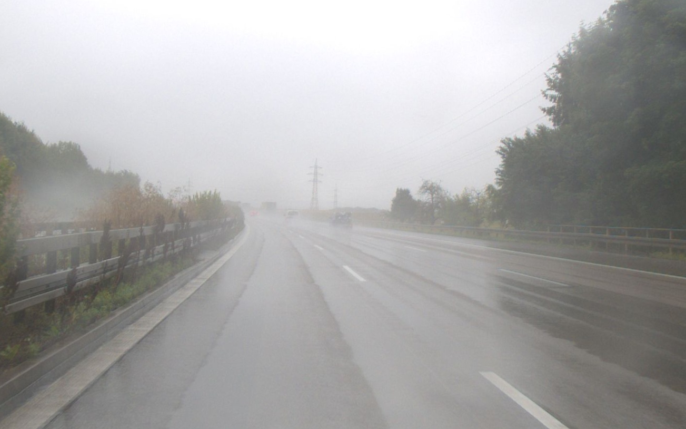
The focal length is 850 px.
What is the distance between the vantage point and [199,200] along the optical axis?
122 ft

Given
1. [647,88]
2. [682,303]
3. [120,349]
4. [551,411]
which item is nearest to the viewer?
[551,411]

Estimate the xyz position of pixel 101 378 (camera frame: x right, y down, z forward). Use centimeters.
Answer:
(-223, 144, 778)

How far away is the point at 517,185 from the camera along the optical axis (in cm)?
5812

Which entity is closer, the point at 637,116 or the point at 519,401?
the point at 519,401

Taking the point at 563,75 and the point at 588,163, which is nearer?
the point at 588,163

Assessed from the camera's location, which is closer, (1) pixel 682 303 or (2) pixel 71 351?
(2) pixel 71 351

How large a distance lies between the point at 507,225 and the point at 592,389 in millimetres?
46913

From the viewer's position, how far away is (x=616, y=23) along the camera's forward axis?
154 feet

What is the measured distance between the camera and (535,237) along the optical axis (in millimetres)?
49755

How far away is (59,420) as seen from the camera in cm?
609

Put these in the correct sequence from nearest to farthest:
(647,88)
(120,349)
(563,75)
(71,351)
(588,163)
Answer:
1. (71,351)
2. (120,349)
3. (647,88)
4. (588,163)
5. (563,75)

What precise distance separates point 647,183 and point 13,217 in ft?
139

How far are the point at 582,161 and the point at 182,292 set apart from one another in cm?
4173

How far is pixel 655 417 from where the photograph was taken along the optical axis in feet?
21.8

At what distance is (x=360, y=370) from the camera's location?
27.6 feet

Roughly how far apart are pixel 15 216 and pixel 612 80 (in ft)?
131

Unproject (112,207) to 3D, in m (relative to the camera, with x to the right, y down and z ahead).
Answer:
(-5.90, -0.16, 21.59)

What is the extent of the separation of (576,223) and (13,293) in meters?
45.0

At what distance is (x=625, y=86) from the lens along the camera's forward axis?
137 ft

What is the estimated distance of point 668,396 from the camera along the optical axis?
748 cm

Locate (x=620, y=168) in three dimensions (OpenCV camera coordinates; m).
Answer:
(15.66, -2.45, 48.59)

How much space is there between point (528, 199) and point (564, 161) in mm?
3337
